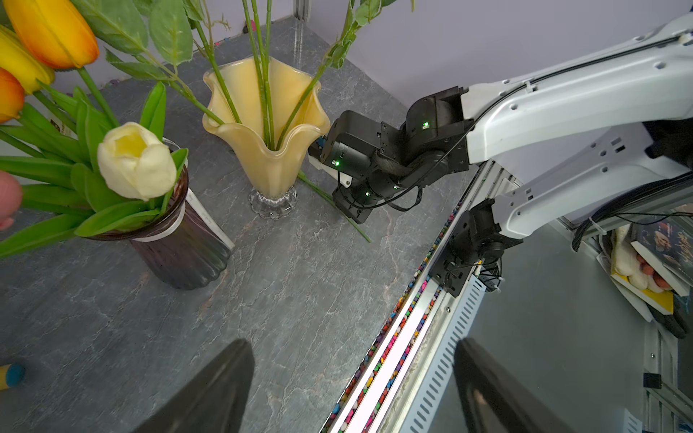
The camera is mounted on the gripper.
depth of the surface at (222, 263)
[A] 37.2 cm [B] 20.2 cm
[A] 37.2 cm
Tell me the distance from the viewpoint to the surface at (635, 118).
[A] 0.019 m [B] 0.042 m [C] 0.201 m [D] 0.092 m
[C] 0.201 m
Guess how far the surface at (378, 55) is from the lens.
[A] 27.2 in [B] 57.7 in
[A] 27.2 in
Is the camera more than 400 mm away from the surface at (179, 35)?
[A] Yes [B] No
[B] No
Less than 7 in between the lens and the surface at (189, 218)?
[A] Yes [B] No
[B] No
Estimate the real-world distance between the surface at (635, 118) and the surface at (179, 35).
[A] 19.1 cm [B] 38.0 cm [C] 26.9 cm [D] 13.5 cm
[B] 38.0 cm
